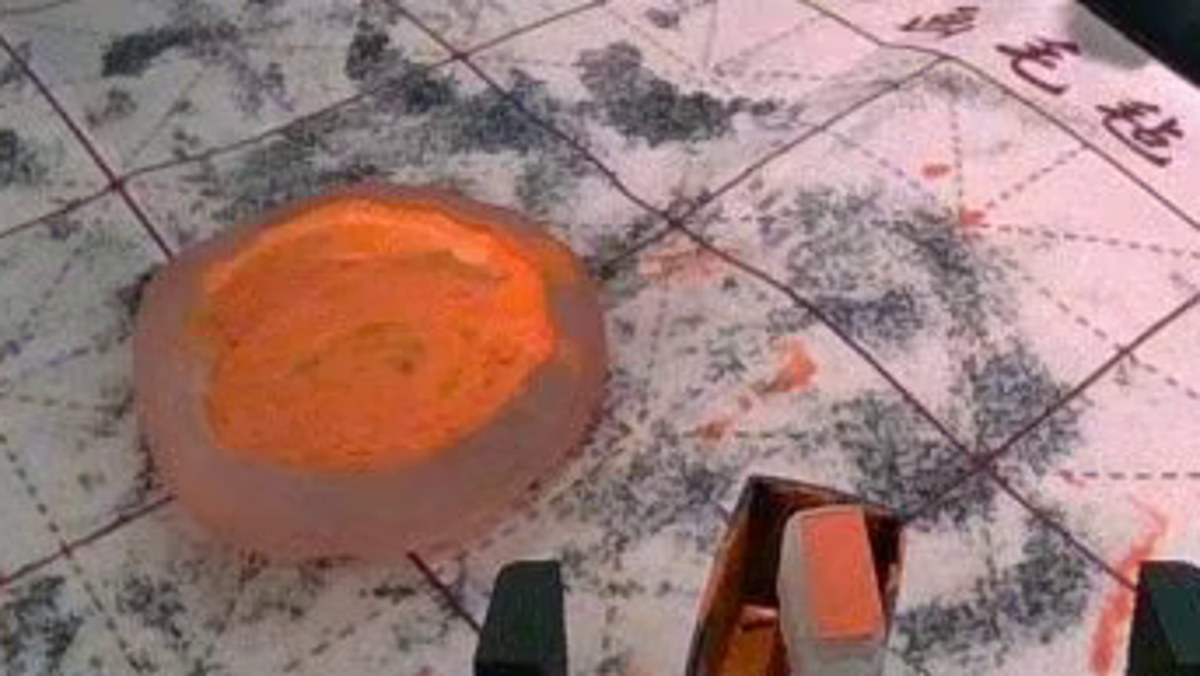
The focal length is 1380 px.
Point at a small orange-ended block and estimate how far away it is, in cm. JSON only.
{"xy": [830, 579], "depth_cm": 18.4}
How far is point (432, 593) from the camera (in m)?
0.25
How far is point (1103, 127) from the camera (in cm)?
36.8
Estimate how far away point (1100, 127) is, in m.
0.37
